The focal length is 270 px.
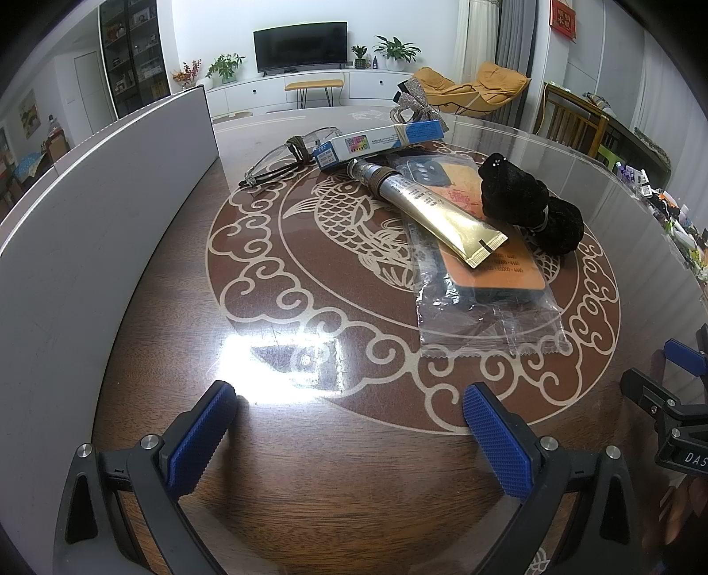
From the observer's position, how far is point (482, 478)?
94 mm

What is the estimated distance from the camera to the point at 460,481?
94 mm

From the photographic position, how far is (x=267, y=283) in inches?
6.23

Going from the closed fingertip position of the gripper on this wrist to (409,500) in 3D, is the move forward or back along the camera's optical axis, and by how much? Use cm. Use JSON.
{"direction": "back", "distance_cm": 3.9}

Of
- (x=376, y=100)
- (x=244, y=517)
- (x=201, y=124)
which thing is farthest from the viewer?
(x=376, y=100)

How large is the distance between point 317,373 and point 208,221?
16.2 cm

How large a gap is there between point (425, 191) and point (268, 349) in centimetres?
14.5

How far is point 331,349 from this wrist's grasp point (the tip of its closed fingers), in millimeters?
16

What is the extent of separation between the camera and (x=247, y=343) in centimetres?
13.6

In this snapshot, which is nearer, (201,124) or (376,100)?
(201,124)

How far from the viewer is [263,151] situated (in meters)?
0.282

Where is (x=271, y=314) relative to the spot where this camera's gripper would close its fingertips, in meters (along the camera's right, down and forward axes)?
(-0.041, -0.031, 0.015)

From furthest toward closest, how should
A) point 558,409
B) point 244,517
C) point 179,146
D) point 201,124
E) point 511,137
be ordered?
point 511,137
point 201,124
point 179,146
point 558,409
point 244,517

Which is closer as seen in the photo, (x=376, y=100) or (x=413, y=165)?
(x=413, y=165)

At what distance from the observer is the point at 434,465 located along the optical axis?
10.0 cm

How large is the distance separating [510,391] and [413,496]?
7.0cm

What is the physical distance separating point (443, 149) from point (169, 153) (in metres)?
0.306

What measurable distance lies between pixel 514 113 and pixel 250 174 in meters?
2.609

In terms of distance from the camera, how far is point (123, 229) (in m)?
0.138

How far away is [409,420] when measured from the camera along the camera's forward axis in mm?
112

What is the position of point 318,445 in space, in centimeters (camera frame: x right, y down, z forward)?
(-1.2, 5.9, 10.7)

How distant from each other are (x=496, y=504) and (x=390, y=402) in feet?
0.240

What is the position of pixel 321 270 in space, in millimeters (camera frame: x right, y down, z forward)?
(-16, -22, 164)

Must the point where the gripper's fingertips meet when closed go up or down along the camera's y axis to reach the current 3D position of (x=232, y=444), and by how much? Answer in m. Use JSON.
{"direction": "down", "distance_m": 0.028}

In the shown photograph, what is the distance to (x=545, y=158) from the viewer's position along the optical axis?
322 millimetres

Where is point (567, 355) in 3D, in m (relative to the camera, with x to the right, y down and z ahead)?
(0.135, 0.030, 0.126)

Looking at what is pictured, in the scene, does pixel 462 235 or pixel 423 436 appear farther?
pixel 462 235
